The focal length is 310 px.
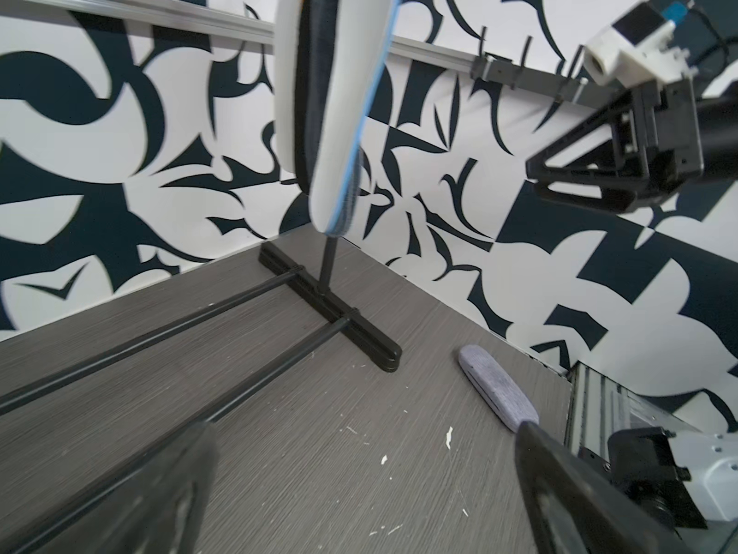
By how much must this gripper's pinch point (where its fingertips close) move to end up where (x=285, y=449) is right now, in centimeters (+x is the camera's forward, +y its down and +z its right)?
(30.8, 16.2, -10.6)

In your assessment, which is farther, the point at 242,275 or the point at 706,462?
the point at 242,275

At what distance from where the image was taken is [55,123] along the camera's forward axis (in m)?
0.385

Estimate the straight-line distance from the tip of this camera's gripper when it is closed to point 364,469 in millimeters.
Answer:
365

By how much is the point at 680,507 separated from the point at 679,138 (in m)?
0.359

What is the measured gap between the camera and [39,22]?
0.336 meters

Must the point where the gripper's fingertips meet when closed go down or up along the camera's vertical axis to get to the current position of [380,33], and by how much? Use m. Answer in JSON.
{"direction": "up", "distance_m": 0.173}

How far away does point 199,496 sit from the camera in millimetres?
89

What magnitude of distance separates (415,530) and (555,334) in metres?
0.498

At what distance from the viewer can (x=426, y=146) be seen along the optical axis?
2.294ft

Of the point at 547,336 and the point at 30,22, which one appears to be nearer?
the point at 30,22

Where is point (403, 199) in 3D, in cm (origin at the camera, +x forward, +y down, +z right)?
(77.6, -18.5, 8.5)

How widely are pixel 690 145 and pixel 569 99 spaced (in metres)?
0.373

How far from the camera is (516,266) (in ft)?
2.240

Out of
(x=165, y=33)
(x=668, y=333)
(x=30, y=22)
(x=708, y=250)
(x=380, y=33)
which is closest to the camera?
(x=380, y=33)

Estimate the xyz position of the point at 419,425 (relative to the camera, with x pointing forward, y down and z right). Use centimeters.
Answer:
(48.0, 21.0, 7.7)

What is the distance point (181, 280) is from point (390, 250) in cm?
50.6

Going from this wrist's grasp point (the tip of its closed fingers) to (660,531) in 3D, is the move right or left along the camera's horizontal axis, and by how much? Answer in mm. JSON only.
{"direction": "right", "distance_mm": 58}

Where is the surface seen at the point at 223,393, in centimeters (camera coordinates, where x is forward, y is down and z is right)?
(44.0, 15.5, -20.8)

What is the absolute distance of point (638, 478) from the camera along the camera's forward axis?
1.187ft

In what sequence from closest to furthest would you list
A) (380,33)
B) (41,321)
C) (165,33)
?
1. (380,33)
2. (165,33)
3. (41,321)

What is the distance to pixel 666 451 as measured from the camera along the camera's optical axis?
0.363 metres

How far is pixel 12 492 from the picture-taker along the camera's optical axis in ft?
1.010

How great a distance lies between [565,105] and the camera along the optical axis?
542 mm

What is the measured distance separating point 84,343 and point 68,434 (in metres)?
0.138

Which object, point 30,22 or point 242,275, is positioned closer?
point 30,22

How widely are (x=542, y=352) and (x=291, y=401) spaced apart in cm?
57.0
